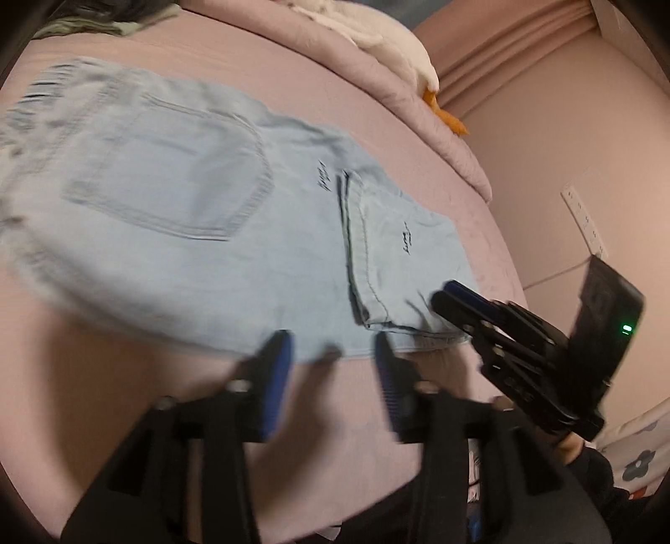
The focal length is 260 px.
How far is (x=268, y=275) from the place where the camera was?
0.135 meters

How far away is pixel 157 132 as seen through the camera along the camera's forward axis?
0.113 meters

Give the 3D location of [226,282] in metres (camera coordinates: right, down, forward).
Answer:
(-0.053, 0.005, 0.116)

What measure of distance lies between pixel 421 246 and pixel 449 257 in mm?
70

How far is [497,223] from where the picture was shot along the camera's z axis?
115.0 cm

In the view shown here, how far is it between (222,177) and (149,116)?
7.4 cm

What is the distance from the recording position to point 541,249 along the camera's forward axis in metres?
0.943

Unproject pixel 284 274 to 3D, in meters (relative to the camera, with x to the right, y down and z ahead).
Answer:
(-0.029, 0.001, 0.142)

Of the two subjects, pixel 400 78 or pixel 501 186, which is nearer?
pixel 400 78

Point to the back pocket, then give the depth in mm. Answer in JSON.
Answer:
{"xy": [176, 188], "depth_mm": 115}

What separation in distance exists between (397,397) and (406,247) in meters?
0.195

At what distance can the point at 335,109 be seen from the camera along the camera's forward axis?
0.332 meters

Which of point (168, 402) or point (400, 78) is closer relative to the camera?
point (168, 402)

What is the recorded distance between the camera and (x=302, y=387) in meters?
0.120

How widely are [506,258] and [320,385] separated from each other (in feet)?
2.519

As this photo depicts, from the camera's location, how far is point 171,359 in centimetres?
8.6

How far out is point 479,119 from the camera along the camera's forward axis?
124.8cm

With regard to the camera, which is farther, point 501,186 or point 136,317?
point 501,186
